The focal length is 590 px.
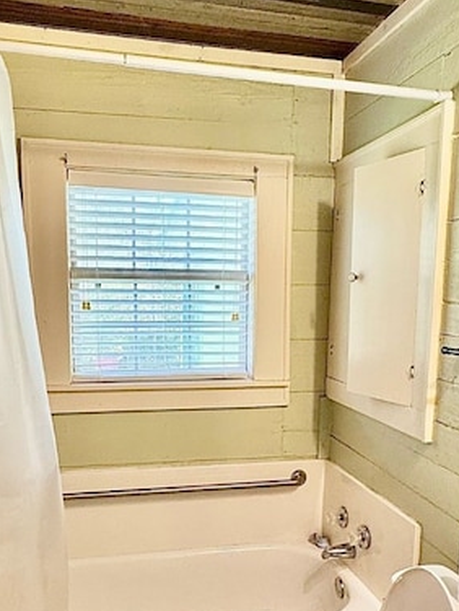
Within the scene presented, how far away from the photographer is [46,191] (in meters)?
2.39

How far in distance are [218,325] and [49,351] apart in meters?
0.72

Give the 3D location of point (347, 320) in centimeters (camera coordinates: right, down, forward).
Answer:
(47, 7, 234)

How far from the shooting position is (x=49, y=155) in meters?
2.40

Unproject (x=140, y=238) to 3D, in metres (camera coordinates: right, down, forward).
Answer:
(-0.37, -0.26, 2.50)

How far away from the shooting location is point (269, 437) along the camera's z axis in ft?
8.54

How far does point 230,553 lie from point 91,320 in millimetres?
1171

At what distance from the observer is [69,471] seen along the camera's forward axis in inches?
94.4

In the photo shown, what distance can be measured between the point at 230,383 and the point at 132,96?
48.5 inches

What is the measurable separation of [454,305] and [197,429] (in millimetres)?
1261

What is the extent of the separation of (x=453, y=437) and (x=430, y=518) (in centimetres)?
30

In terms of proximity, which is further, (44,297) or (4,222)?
(44,297)

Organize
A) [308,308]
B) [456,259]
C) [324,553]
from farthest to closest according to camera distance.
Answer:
[308,308], [324,553], [456,259]

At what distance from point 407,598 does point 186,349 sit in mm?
1400

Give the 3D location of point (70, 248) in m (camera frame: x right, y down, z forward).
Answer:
(-0.64, -0.21, 2.43)

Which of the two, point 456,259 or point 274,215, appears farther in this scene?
point 274,215

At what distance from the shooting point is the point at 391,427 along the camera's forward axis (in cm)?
204

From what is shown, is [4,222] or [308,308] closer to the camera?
[4,222]

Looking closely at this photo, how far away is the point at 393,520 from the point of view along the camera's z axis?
1958 millimetres

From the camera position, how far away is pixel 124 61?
5.43 feet

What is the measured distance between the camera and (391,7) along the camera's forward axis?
2.18 meters

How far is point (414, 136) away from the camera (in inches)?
76.6

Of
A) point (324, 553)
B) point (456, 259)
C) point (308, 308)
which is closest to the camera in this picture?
point (456, 259)
